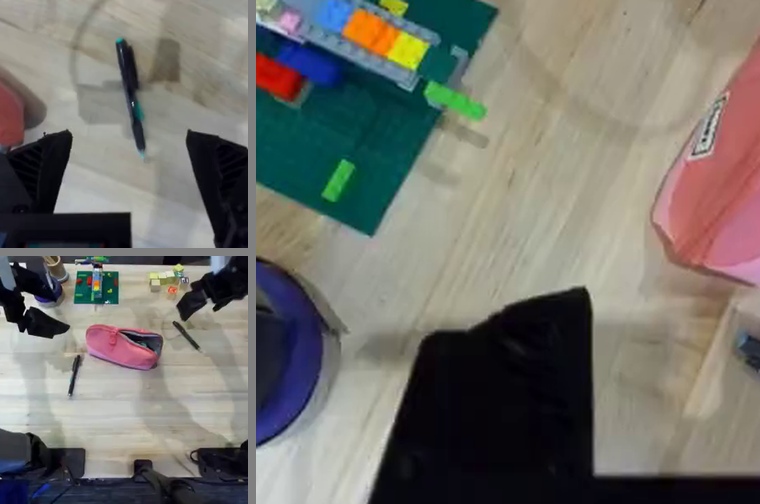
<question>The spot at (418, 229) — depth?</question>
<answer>36.1 centimeters or so.</answer>
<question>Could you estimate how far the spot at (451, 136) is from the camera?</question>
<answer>It's about 37.1 centimeters away.</answer>
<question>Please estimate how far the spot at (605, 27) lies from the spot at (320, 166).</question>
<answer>approx 19.1 centimeters</answer>
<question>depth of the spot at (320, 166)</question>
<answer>Close to 36.9 centimeters.</answer>
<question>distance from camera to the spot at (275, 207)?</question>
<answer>About 37.0 centimeters from the camera.</answer>
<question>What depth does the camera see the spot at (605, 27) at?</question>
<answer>37.8 centimeters.</answer>
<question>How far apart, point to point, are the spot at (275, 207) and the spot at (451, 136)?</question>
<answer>Close to 10.8 centimeters.</answer>
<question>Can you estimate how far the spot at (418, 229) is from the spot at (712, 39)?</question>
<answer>It comes to 21.6 centimeters.</answer>
